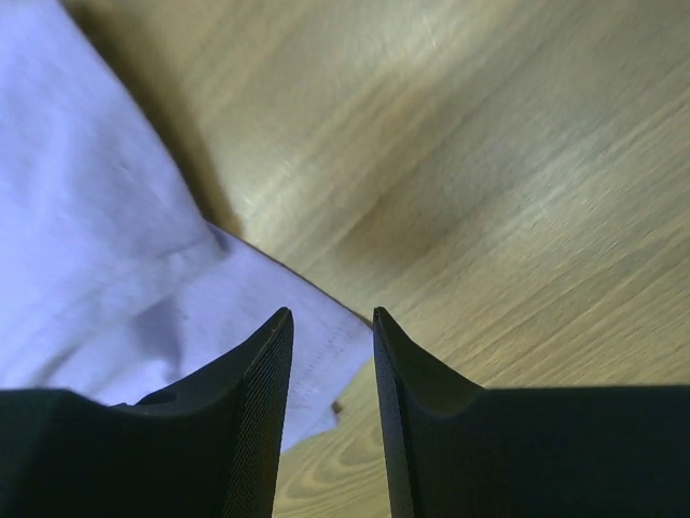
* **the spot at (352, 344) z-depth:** 0.194 meters
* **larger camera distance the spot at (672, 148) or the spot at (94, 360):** The spot at (94, 360)
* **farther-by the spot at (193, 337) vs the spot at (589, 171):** 0.045 meters
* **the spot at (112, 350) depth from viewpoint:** 0.180 meters
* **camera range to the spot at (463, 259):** 0.174 meters
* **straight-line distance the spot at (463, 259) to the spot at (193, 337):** 0.129 meters
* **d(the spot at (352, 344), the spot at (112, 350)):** 0.104 meters
